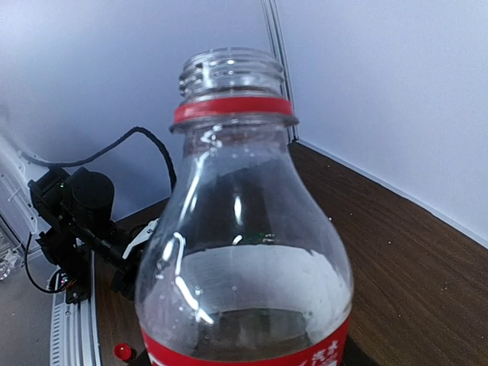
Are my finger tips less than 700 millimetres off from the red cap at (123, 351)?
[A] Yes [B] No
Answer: [A] Yes
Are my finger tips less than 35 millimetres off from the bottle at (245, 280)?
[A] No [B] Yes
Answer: [A] No
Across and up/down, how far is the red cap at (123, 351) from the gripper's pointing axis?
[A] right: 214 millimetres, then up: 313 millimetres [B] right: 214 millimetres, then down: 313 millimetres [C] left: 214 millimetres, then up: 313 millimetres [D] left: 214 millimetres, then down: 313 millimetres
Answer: [D] left: 214 millimetres, then down: 313 millimetres
